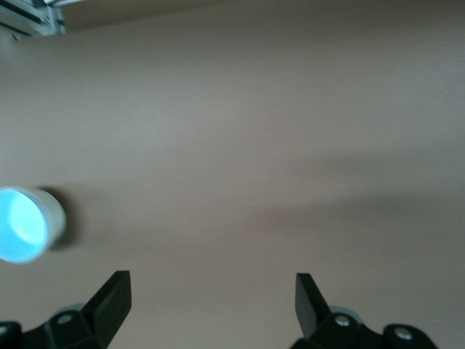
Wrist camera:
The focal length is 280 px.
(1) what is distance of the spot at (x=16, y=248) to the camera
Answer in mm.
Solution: Approximately 481 millimetres.
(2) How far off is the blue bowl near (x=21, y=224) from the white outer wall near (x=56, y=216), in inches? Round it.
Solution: Approximately 3 inches.
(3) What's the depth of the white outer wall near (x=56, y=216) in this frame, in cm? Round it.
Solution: Approximately 47 centimetres.
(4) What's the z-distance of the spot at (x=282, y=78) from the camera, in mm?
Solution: Approximately 423 millimetres.
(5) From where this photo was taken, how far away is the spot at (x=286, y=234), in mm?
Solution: Approximately 457 millimetres.
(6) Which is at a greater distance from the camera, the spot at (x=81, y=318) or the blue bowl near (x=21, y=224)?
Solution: The blue bowl near (x=21, y=224).
